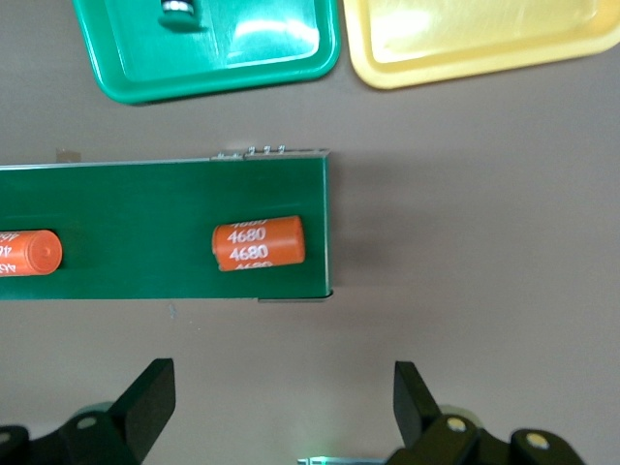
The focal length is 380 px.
sideways and up-down end effector shift to the orange cylinder at column 263, row 242: Left: 34mm, then up: 29mm.
lateral correction for the green tray at column 134, row 225: Left: 171mm.
jaw alignment to the yellow tray at column 405, row 43: Right: 107mm, then up: 227mm.
TCP to the yellow tray at column 405, row 43 along tool axis: 240mm.
the green tray at column 134, row 225 camera distance: 384mm.
axial distance tip to the orange cylinder at column 263, row 242: 200mm.
